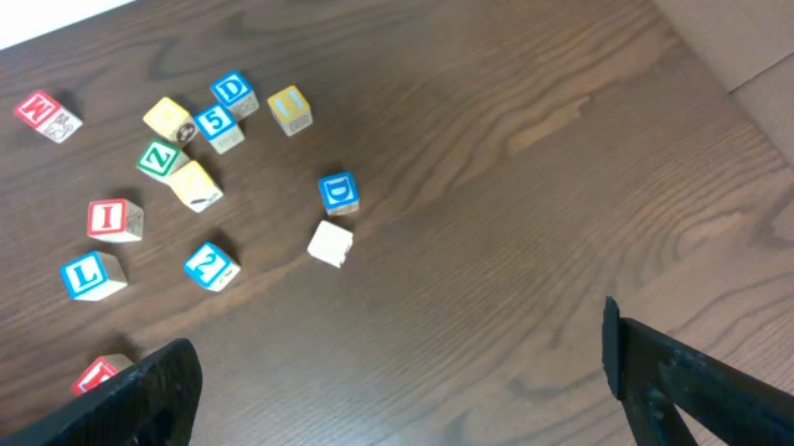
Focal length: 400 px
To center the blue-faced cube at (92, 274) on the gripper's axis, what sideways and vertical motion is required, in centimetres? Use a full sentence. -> The in-plane displacement from the gripper axis to the blue-faced cube at (92, 274) amounts to 25.3 cm left and 10.8 cm down.
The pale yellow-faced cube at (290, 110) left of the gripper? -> Yes
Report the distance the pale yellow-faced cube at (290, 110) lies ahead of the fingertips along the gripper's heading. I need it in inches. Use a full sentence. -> For the fingertips to be even with the pale yellow-faced cube at (290, 110), the arm must advance 12.9 in.
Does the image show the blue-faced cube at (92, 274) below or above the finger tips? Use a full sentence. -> In the image, the blue-faced cube at (92, 274) is above the finger tips.
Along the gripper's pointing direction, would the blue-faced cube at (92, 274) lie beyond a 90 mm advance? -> Yes
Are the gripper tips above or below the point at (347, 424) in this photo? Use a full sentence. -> The gripper tips appear above the point at (347, 424) in the photo.
